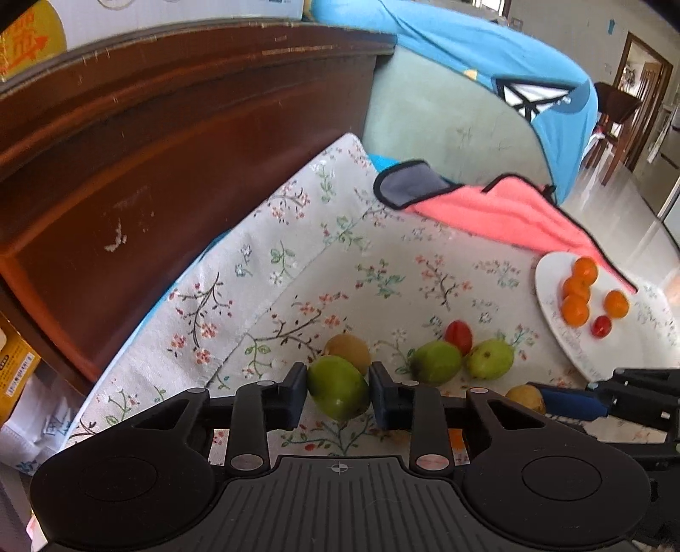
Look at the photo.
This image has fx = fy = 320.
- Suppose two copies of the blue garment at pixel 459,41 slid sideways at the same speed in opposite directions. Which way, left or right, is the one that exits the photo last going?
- left
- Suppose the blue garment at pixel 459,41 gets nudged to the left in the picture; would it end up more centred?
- yes
